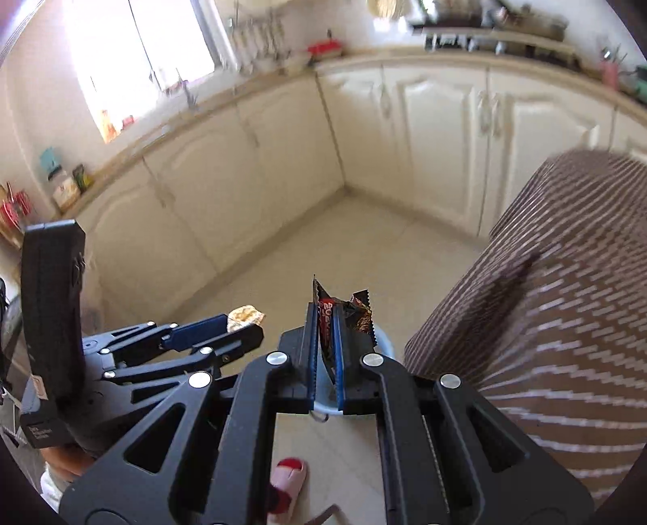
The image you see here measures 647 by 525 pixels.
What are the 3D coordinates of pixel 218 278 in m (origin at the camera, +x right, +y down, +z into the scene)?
(-0.526, 0.144, 1.147)

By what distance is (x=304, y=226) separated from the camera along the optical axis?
1.373m

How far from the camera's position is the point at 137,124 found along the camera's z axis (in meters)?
0.998

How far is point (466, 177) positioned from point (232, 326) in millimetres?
910

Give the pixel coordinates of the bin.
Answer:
(382, 343)

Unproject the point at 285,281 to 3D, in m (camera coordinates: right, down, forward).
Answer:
(-0.181, 0.149, 1.122)

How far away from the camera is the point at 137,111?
99.3cm

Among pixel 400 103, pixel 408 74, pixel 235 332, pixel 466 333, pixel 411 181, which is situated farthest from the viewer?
pixel 411 181

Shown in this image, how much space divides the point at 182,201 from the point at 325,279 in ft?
2.284

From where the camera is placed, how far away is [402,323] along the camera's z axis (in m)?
0.830

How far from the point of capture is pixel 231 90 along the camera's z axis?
1.226 metres

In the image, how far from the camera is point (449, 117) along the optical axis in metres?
0.680

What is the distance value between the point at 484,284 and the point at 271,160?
1.064 m

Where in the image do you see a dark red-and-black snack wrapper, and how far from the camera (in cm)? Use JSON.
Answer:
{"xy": [326, 320], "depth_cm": 11.5}

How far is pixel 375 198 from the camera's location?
1323mm

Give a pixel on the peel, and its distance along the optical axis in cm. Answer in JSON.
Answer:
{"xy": [245, 315], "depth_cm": 17.7}

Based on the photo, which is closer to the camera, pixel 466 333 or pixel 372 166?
pixel 466 333

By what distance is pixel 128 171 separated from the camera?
27.16 inches

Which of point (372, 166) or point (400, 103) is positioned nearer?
point (400, 103)

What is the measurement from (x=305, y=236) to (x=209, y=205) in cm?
53.2
